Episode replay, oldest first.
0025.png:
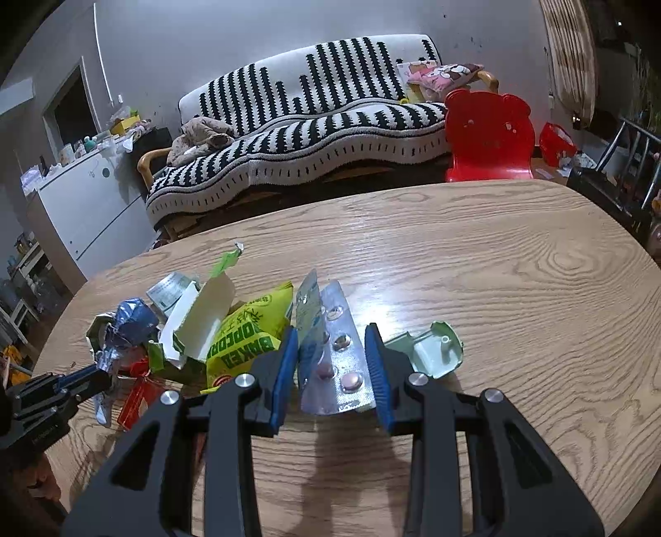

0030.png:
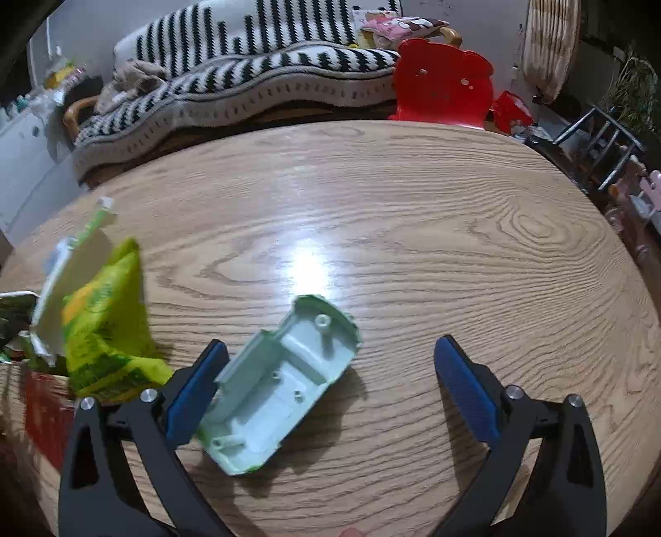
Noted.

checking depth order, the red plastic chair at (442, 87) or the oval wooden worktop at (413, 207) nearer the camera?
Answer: the oval wooden worktop
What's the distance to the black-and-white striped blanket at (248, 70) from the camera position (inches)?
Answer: 23.4 inches
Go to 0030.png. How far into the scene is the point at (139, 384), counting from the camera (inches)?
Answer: 3.2 inches
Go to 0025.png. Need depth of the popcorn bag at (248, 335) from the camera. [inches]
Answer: 5.8 inches
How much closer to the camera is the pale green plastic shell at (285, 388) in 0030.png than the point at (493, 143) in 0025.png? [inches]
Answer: 22.3 inches
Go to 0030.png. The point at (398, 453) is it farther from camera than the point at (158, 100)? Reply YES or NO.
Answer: NO
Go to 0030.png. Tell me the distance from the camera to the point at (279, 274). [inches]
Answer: 5.7 inches
